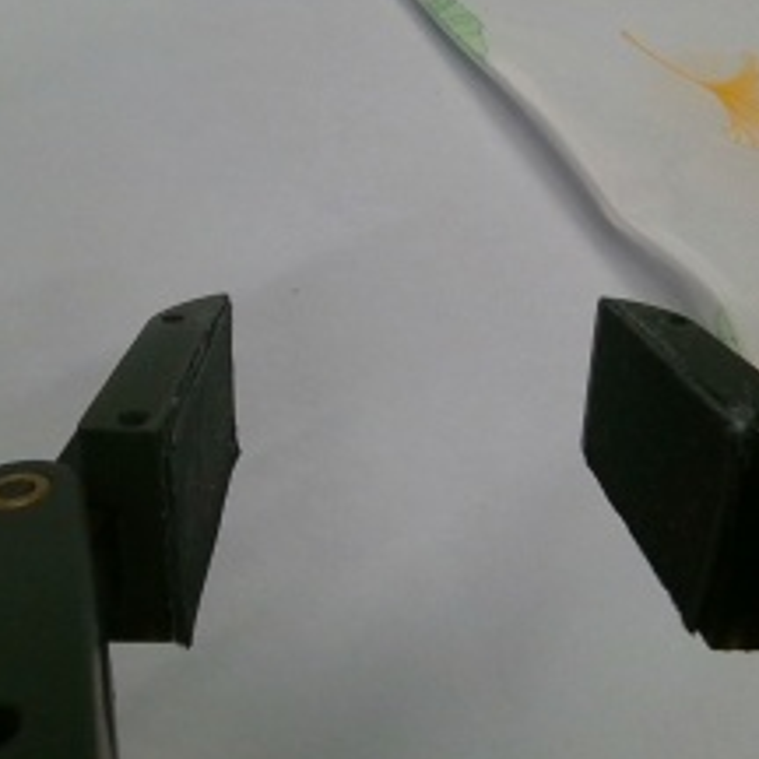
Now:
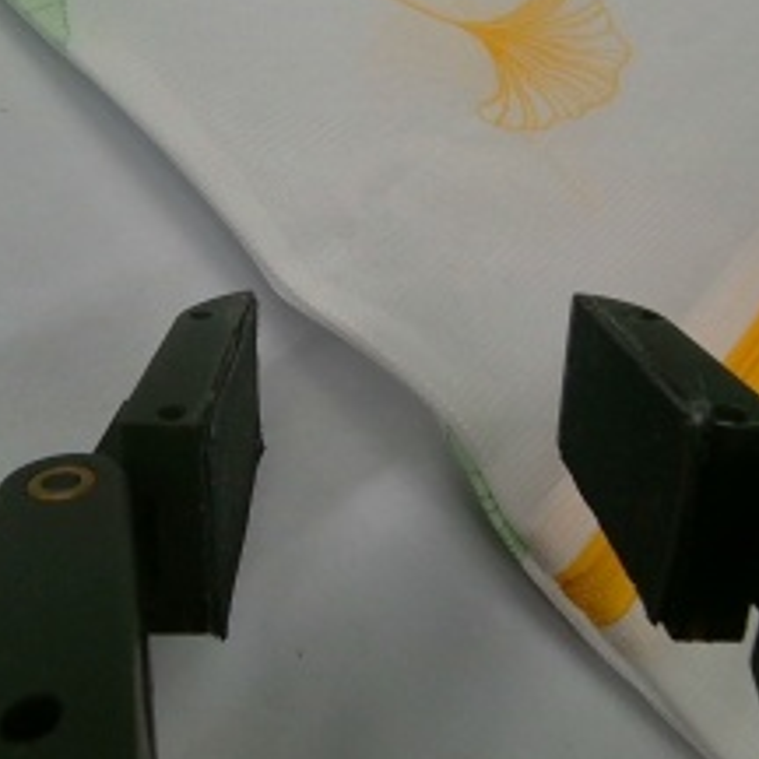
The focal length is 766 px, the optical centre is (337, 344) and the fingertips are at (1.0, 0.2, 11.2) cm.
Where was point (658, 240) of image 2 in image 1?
out of view
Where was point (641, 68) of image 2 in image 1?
out of view
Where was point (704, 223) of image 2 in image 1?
out of view
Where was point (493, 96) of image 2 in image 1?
[729, 126]
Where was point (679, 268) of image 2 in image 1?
out of view
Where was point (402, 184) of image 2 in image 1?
[681, 169]
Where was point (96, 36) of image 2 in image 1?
[497, 55]
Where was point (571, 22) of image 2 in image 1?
out of view
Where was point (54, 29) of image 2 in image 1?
[476, 47]
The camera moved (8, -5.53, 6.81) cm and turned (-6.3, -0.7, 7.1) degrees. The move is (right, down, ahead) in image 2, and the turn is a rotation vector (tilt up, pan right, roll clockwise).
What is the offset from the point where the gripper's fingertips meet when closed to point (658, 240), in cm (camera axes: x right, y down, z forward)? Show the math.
In image 1: out of view, so can't triangulate
Depth ~ 15.4 cm
Right of the camera = (x - centre x) * depth / focal length = (658 - 337) * 15.4 / 766 = 6.5 cm
Down from the camera = (y - centre y) * depth / focal length = (240 - 344) * 15.4 / 766 = -2.1 cm
From the fingertips = (right, down, depth) - fingertips = (6.5, -2.1, 15.4) - (1.0, 0.2, 11.2) = (5.5, -2.3, 4.2) cm
Between the fingers? no
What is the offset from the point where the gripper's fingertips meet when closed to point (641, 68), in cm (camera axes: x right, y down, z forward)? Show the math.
In image 1: out of view, so can't triangulate
Depth ~ 16.6 cm
Right of the camera = (x - centre x) * depth / focal length = (641 - 337) * 16.6 / 766 = 6.6 cm
Down from the camera = (y - centre y) * depth / focal length = (68 - 344) * 16.6 / 766 = -6.0 cm
From the fingertips = (right, down, depth) - fingertips = (6.6, -6.0, 16.6) - (1.0, 0.2, 11.2) = (5.6, -6.2, 5.4) cm
Between the fingers? no
